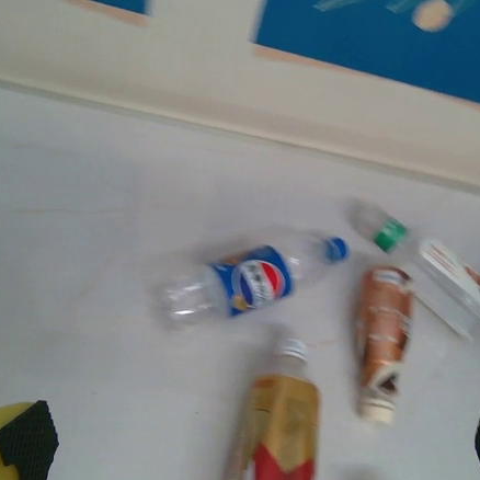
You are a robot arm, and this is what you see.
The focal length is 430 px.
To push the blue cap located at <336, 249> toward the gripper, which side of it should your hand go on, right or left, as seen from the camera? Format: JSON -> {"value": "right"}
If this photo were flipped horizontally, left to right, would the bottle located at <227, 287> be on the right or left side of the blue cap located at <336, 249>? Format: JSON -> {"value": "right"}
